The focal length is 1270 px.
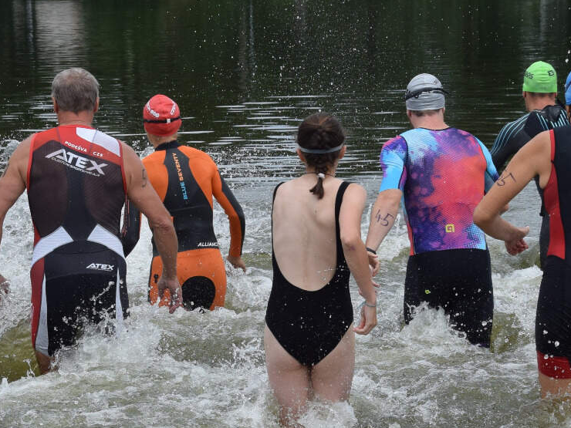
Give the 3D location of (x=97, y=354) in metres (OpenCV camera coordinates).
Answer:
(-1.08, 0.81, 7.27)

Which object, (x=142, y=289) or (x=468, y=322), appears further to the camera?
(x=142, y=289)

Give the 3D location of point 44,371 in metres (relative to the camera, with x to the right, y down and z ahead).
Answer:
(-1.42, 0.93, 7.46)

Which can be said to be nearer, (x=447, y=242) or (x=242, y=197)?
(x=447, y=242)

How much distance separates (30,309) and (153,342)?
1172 mm

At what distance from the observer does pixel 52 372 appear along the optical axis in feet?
24.2

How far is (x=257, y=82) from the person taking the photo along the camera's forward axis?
24495 mm

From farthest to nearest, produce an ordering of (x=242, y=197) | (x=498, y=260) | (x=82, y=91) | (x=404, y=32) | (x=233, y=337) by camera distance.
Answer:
1. (x=404, y=32)
2. (x=242, y=197)
3. (x=498, y=260)
4. (x=233, y=337)
5. (x=82, y=91)

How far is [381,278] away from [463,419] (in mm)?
3690

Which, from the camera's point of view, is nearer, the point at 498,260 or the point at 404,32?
the point at 498,260

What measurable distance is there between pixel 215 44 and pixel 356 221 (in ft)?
89.7

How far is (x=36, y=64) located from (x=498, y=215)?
23.7 meters

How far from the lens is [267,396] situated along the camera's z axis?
6.78 metres

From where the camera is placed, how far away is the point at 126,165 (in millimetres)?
7077

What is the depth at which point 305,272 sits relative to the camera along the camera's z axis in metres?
5.90

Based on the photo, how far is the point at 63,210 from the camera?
6.98 m

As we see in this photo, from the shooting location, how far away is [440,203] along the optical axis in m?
7.31

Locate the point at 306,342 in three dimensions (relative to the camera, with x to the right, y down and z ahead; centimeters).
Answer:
(10, 61, 600)

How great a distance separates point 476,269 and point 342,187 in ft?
6.11

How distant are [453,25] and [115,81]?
14388 mm

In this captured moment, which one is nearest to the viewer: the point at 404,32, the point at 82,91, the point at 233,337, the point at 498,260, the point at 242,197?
the point at 82,91

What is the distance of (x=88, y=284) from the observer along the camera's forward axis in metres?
7.02

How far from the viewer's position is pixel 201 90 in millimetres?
23280
